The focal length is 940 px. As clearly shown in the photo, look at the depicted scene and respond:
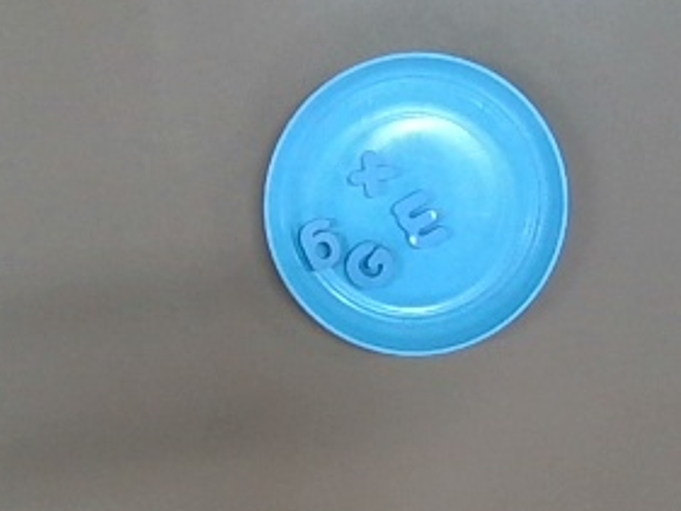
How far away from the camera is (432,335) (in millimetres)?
633

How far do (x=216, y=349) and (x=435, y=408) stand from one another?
0.523ft

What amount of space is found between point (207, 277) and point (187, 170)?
74mm

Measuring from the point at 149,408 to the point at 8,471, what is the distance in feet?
0.383

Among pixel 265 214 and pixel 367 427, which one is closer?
pixel 265 214

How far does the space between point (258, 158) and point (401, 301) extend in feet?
0.446

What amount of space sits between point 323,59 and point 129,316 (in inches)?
8.65

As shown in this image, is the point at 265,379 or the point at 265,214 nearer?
the point at 265,214

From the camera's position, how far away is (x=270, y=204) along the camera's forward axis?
61.5 cm

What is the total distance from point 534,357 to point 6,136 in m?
0.389

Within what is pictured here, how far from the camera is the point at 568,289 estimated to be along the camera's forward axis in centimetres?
64.3

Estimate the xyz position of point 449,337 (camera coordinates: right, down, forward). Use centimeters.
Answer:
(7.4, 5.6, 63.1)

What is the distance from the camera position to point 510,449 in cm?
66.6

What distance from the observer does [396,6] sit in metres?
0.613

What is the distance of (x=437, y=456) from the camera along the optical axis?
66.8 cm

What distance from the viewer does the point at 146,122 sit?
630mm

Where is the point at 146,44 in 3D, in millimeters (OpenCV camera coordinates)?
(-125, -136, 621)

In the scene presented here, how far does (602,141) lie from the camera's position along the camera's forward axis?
625 mm

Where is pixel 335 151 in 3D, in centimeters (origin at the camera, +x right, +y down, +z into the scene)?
(-0.3, -6.8, 62.3)

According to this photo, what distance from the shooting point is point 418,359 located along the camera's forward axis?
2.150ft
